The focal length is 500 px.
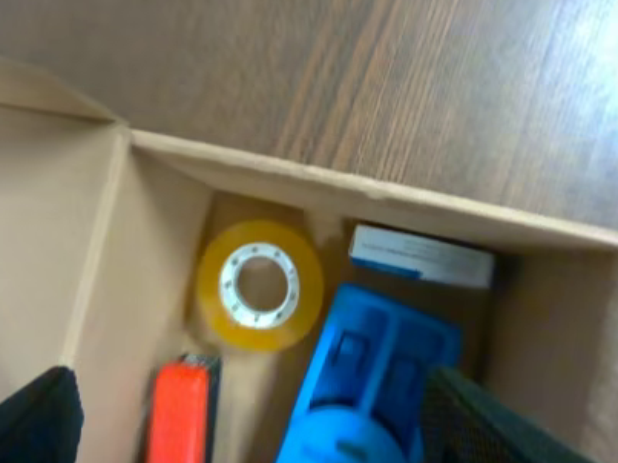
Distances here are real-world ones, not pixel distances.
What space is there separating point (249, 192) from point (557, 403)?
0.131 meters

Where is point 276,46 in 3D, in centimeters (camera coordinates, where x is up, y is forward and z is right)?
(8.9, 23.7, -1.6)

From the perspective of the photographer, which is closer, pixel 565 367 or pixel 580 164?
pixel 565 367

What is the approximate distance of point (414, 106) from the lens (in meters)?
0.231

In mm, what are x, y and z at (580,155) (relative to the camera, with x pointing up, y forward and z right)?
(33, 226, 116)

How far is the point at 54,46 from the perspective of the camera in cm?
24.5

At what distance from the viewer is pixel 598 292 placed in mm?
137

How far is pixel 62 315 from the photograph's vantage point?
13.8 cm

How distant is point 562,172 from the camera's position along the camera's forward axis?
0.743ft

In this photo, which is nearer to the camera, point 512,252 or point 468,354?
point 512,252

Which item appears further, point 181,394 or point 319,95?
point 319,95

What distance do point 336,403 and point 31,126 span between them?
6.05 inches

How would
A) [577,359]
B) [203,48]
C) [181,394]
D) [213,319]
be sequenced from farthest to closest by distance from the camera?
[203,48] > [213,319] > [181,394] > [577,359]

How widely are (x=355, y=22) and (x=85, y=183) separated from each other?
154 mm

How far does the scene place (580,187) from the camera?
0.226 meters

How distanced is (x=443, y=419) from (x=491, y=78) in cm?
18.2

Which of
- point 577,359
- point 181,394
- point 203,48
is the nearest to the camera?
point 577,359

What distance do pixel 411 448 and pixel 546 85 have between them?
0.539 ft

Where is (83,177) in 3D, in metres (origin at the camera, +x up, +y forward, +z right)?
(0.016, 0.139, -0.066)

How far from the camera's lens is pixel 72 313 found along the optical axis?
13.7cm

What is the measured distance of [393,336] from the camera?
0.209m

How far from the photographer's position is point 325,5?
235 mm

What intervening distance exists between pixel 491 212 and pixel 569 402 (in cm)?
5.6
